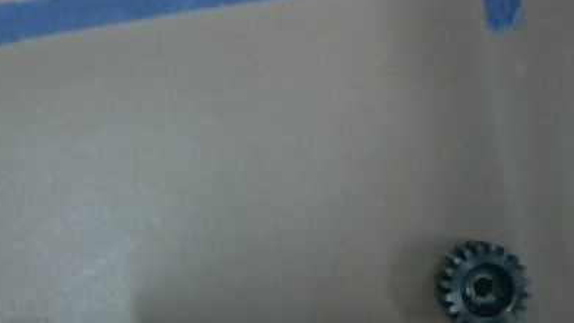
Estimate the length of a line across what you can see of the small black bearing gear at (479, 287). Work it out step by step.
Physical size ≈ 2.3 cm
Edge pixels: (438, 287), (526, 287)
Apparent size = 526 − 438 = 88 px
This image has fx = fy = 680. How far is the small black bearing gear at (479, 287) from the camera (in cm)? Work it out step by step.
Distance from the camera = focal length × physical size / apparent size = 680 × 2.3 / 88 = 17.8 cm
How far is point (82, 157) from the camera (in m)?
0.168
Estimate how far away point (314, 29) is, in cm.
17.2
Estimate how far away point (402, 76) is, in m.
0.173
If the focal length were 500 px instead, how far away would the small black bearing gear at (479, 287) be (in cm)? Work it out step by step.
Distance from the camera = focal length × physical size / apparent size = 500 × 2.3 / 88 = 13.1 cm
